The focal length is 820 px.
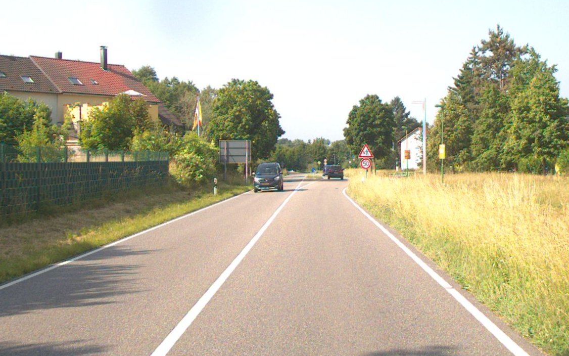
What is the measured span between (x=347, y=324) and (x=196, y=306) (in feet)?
6.25

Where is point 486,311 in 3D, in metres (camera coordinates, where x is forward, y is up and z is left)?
(8.91, -1.40, -2.23)

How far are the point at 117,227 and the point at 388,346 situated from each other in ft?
47.1

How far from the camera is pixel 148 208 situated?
29822mm

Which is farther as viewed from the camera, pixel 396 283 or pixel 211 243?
pixel 211 243

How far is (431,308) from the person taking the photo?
353 inches

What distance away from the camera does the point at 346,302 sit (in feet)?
30.7

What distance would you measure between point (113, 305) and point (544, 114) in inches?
2079

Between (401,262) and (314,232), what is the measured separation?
6.40 meters

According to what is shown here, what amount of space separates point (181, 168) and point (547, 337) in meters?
39.4

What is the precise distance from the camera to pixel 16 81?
7422 cm

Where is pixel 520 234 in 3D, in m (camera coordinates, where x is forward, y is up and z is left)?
(10.33, -0.69, -3.02)

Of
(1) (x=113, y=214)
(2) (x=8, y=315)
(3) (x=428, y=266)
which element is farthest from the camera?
(1) (x=113, y=214)

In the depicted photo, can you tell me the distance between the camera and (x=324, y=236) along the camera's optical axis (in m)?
18.4

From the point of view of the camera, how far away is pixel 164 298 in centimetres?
995

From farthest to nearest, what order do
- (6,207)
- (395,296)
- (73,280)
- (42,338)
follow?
(6,207) > (73,280) > (395,296) > (42,338)

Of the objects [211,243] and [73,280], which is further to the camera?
[211,243]

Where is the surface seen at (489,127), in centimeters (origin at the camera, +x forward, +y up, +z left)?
(7826, 466, -1990)

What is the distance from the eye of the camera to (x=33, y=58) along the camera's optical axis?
79.5 meters

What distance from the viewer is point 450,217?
14.8 meters

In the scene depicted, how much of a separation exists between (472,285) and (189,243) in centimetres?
794

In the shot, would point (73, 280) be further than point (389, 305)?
Yes

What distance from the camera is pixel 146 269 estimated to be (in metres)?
13.0
